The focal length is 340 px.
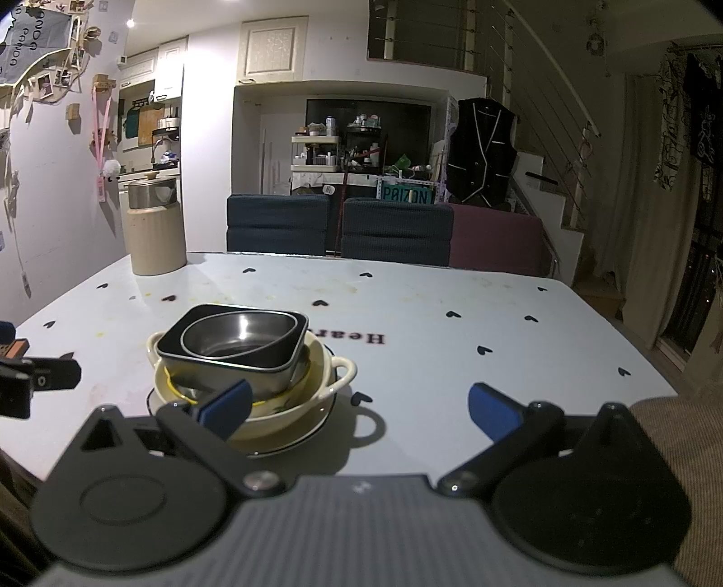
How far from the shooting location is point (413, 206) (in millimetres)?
1108

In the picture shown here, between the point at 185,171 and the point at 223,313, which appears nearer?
the point at 223,313

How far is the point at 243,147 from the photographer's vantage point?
2.15 meters

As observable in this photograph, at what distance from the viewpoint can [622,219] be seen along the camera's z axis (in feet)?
6.98

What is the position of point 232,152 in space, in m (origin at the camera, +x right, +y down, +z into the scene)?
(-0.895, -1.070, 2.036)

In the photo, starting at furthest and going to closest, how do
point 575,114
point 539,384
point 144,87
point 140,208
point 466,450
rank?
point 144,87 > point 575,114 > point 140,208 > point 539,384 > point 466,450

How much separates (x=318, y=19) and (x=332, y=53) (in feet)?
1.01

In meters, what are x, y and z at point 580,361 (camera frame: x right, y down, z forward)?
(0.403, 0.099, 0.519)

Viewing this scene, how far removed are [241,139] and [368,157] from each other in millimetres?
930

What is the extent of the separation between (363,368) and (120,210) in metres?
1.39

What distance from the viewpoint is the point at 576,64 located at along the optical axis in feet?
5.03

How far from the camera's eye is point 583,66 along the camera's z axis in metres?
1.53

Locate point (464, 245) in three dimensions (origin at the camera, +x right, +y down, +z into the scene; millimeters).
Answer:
(642, -383, 2015)

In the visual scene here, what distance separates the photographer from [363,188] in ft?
7.17

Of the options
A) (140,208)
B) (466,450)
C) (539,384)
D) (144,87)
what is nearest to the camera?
(466,450)

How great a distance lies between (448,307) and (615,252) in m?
2.61

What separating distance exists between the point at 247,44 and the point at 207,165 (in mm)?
934

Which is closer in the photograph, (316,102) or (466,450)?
(466,450)

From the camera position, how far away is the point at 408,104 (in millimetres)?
2154

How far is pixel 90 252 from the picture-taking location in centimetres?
103.1

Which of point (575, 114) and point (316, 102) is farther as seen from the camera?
point (316, 102)

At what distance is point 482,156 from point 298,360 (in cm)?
206.5

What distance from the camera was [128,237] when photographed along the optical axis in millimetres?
649
